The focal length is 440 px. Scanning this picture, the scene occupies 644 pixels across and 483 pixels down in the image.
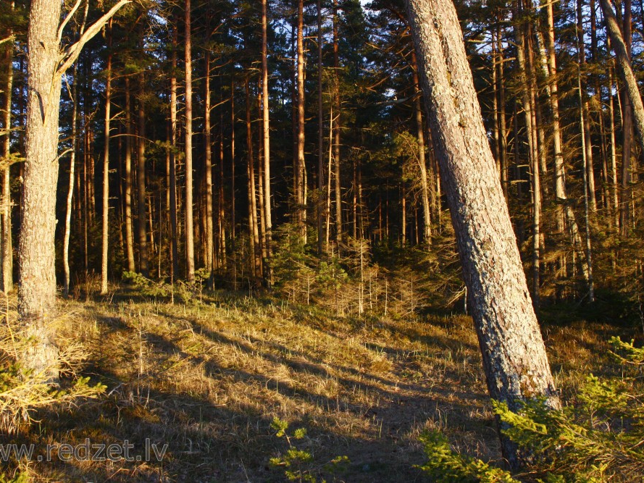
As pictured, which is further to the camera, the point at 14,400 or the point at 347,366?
the point at 347,366

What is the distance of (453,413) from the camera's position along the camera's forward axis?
7.18 m

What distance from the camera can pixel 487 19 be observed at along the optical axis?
15094mm

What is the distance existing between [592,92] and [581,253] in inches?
428

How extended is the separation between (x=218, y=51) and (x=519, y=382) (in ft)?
56.1

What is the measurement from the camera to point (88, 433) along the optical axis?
5524 mm

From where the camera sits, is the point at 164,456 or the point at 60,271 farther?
the point at 60,271

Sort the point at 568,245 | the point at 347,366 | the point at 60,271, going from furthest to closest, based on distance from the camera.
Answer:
the point at 60,271
the point at 568,245
the point at 347,366

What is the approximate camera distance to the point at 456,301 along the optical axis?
15232 millimetres

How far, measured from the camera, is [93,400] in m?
6.42

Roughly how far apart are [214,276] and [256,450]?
1870cm

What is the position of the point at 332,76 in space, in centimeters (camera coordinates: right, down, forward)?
(45, -708, 1871)

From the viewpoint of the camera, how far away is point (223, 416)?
6523 mm

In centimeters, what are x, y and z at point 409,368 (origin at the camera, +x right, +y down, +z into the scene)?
(189, 274, 949)

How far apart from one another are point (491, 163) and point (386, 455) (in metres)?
3.95

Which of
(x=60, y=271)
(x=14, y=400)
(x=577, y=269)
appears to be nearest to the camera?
(x=14, y=400)

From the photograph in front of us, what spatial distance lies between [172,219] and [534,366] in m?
17.3

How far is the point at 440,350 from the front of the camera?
10.7m

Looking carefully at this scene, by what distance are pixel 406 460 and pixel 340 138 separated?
2174 cm

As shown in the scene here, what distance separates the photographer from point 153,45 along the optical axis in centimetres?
1647

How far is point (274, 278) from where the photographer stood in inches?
578

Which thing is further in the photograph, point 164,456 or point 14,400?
point 164,456

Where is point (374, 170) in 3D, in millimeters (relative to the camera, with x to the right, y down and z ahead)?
(2939, -4027, 24851)
